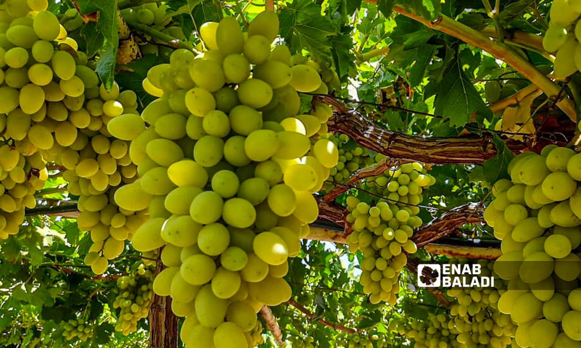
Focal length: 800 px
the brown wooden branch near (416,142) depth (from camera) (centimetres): 129.0
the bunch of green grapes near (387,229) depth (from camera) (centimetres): 154.0
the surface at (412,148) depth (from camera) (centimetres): 129.1
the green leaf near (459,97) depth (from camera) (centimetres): 115.4
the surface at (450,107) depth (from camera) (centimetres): 115.7
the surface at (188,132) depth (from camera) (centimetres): 82.1
